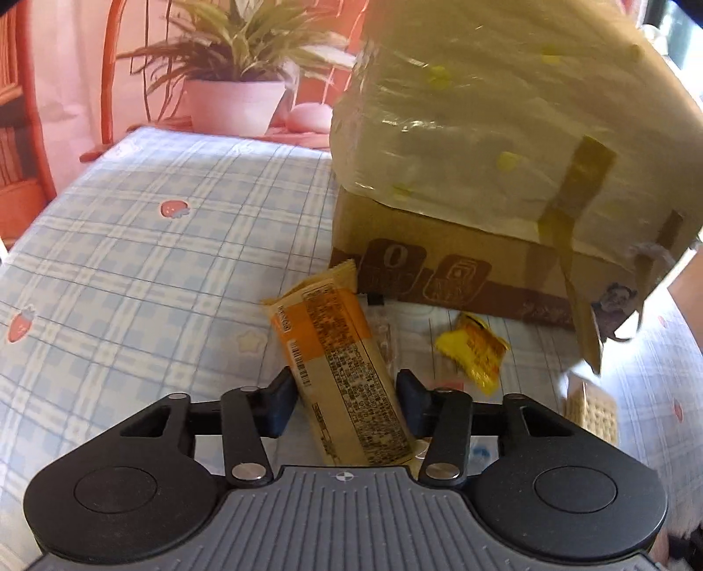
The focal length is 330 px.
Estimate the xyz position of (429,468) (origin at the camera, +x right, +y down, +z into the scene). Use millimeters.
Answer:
(18, 37, 61)

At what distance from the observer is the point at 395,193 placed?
6.19 inches

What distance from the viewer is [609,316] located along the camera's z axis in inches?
8.10

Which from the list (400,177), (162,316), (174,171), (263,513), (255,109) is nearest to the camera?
(263,513)

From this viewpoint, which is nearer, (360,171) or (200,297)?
(360,171)

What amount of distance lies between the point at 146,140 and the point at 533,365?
0.473 meters

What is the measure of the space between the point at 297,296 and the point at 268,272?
0.085 meters

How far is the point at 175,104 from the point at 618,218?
0.497 meters

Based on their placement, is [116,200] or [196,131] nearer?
[116,200]

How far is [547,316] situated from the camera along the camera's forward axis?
0.241 meters

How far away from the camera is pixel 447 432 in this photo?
7.5cm

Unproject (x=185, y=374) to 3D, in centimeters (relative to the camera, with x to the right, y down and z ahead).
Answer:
(-9.0, 4.5, 16.6)

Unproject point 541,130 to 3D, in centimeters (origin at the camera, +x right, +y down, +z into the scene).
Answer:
(9.3, -7.8, 12.0)

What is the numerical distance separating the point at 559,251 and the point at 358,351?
0.484 ft

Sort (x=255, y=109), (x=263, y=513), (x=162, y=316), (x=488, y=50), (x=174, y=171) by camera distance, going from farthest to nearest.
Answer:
(x=255, y=109)
(x=174, y=171)
(x=162, y=316)
(x=488, y=50)
(x=263, y=513)

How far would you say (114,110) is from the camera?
319 millimetres

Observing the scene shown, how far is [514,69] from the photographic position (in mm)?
100

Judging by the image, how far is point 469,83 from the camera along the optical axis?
11.0 centimetres

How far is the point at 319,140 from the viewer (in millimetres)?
450

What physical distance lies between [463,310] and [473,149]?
0.431ft

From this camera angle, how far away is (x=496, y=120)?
0.121 metres

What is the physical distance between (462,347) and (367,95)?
0.496 feet

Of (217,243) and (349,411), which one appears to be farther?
(217,243)
